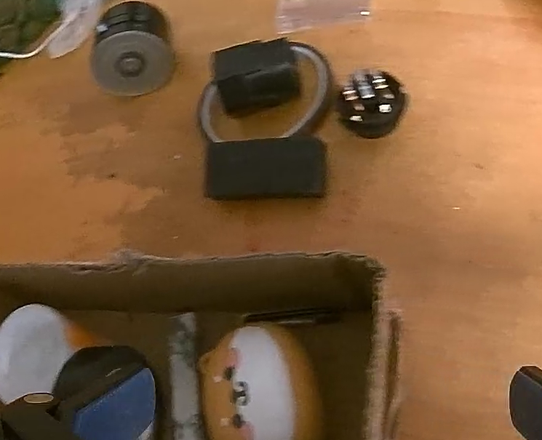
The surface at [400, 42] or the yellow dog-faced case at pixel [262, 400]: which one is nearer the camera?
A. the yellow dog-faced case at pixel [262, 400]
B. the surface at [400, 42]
A
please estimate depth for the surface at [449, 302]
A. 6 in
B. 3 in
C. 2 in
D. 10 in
D
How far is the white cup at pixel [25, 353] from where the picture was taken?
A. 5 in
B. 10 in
B
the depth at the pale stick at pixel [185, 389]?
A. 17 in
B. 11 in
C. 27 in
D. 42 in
B
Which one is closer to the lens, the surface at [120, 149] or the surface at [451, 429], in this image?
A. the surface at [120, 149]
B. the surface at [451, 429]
B
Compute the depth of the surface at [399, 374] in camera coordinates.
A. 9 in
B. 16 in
A
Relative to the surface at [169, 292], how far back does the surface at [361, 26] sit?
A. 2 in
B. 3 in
B
